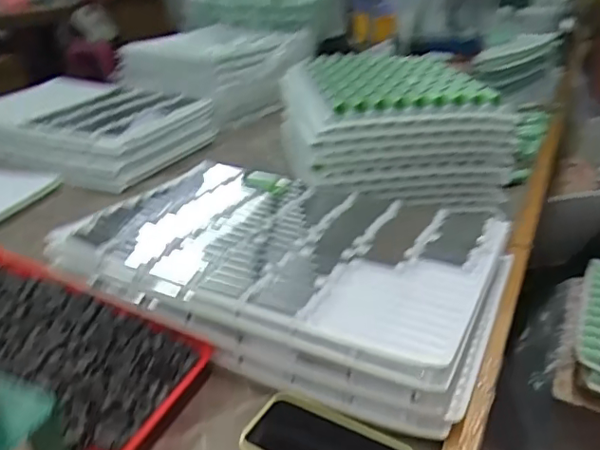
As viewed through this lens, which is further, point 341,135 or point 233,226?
point 341,135

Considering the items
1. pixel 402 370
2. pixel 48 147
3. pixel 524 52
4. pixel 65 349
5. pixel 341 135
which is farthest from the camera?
pixel 524 52

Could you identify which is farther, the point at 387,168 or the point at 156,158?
the point at 156,158

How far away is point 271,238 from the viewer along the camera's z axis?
0.680m

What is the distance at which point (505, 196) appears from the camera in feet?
2.915

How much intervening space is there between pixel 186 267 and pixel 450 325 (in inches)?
11.49

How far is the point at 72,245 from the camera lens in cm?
64.2

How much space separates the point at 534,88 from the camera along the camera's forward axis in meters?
1.589

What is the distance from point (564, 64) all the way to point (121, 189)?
1408mm

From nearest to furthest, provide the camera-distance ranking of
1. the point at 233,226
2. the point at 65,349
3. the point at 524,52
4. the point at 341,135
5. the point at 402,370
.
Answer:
1. the point at 402,370
2. the point at 65,349
3. the point at 233,226
4. the point at 341,135
5. the point at 524,52

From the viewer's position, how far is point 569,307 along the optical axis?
1023 millimetres

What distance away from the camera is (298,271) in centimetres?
60.6

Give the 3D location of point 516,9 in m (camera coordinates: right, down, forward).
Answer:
(0.782, -0.778, 1.940)

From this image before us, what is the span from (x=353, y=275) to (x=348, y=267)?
0.050 ft

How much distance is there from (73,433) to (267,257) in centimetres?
26.7

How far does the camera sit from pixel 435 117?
0.794 metres

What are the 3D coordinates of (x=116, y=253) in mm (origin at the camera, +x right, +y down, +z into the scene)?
(-215, 33, 630)

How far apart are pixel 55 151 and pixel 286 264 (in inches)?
26.72

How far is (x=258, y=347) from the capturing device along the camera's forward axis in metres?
0.543

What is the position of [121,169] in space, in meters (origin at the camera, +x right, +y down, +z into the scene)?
(-0.346, -0.108, 1.045)

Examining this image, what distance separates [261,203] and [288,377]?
1.004 feet

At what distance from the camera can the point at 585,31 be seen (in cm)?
174.0

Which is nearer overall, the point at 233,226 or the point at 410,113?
the point at 233,226
